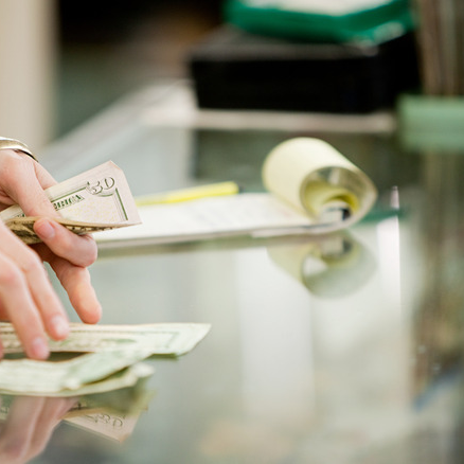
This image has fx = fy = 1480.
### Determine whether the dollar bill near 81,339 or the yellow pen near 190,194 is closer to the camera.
The dollar bill.

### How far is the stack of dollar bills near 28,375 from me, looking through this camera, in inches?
28 inches.

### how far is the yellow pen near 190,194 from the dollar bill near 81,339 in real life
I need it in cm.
33 centimetres.

